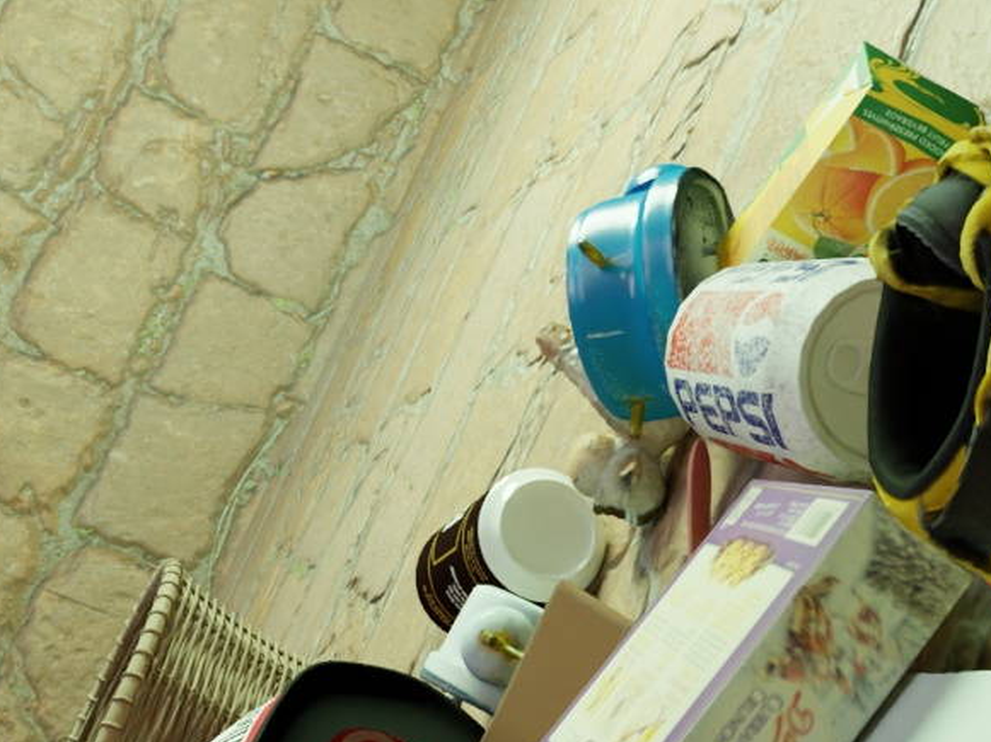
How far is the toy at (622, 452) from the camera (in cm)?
80.1
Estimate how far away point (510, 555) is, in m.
0.827
